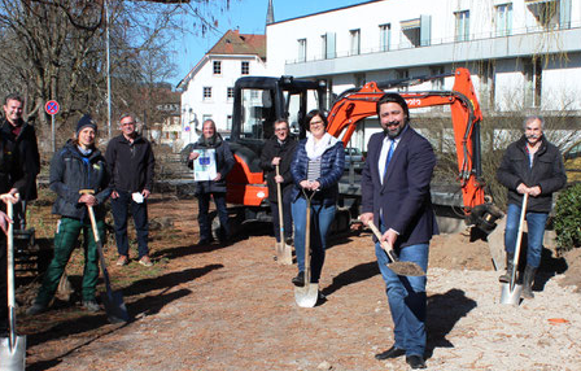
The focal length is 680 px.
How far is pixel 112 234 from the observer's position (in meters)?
10.7

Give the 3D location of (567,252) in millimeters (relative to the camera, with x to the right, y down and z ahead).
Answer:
(3761, 909, 9119)

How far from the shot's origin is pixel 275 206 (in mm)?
9965

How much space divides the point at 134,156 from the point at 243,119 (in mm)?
4501

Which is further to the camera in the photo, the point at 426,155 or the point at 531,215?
the point at 531,215

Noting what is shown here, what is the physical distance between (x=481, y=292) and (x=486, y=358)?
244cm

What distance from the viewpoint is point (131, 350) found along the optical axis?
561cm

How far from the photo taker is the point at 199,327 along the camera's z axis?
247 inches

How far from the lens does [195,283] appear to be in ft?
26.8

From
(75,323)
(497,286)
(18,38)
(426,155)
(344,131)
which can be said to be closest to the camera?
(426,155)

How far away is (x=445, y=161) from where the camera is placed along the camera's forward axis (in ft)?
49.0

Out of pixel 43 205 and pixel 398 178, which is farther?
pixel 43 205

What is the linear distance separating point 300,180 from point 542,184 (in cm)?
249

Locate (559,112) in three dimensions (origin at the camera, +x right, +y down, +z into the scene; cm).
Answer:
(629, -171, 1559)

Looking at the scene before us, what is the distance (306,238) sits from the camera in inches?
278

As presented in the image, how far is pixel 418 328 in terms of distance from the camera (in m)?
5.08

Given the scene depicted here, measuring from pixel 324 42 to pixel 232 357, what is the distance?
147ft

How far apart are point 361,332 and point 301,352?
2.41 ft

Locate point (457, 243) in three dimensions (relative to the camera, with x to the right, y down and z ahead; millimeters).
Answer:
(2385, 826, 9684)

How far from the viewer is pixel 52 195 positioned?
18.1 metres

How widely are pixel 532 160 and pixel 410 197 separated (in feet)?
8.73

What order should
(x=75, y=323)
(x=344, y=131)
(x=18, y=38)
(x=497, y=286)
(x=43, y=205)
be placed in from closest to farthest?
(x=75, y=323)
(x=497, y=286)
(x=344, y=131)
(x=43, y=205)
(x=18, y=38)

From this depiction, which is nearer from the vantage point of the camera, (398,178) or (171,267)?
(398,178)
